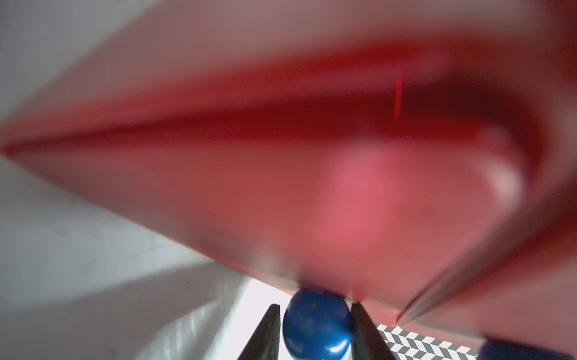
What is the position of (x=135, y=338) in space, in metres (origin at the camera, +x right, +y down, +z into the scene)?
(-0.050, 0.043, 0.061)

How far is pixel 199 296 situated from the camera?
3.30 inches

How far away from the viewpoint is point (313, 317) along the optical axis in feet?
0.279

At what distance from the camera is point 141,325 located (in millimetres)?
63

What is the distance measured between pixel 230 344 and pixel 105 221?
0.084m

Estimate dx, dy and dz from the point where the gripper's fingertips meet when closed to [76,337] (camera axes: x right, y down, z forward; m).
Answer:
(-0.054, -0.017, -0.047)

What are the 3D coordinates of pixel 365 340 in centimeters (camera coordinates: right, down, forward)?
(2.2, 4.8, 6.8)

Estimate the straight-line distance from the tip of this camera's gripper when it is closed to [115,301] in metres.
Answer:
0.068

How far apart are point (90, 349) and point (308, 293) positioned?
0.072 m

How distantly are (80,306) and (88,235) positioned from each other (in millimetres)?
16

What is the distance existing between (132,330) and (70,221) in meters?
0.035

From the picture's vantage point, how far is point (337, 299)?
3.62 inches

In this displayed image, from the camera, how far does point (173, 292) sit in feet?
0.238

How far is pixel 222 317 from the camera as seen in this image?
97 millimetres

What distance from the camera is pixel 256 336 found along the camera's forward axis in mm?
70

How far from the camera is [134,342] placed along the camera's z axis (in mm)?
61

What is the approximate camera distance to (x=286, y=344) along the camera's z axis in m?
0.089

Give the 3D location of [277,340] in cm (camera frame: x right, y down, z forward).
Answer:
(-0.9, 5.6, 7.9)
